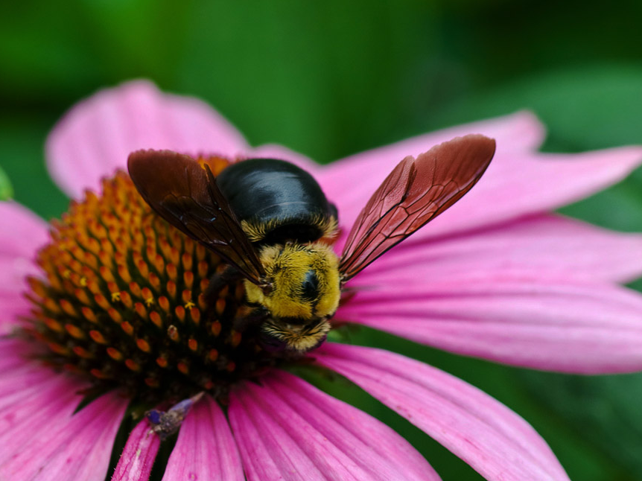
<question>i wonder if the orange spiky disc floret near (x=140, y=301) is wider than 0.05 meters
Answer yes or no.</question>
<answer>no</answer>
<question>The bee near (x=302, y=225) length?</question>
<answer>0.03 meters, roughly.</answer>
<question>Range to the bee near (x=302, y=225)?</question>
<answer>I'd say 0.11 meters.</answer>
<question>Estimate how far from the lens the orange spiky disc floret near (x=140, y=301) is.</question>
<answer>Depth: 0.12 meters.</answer>
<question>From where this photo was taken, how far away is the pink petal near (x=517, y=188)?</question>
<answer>Estimated at 0.13 meters.</answer>
